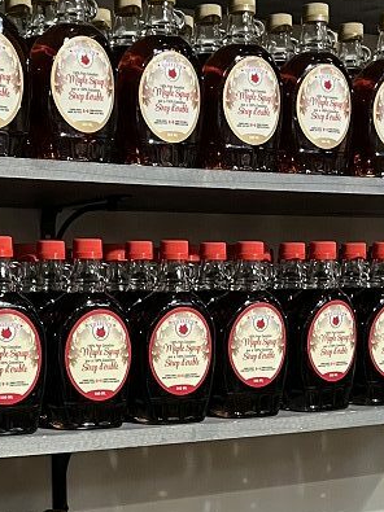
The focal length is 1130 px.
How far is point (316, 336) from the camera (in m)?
1.778
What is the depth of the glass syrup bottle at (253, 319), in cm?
170.0
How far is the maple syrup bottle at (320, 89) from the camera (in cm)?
179.9
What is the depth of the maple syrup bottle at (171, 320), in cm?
161.5
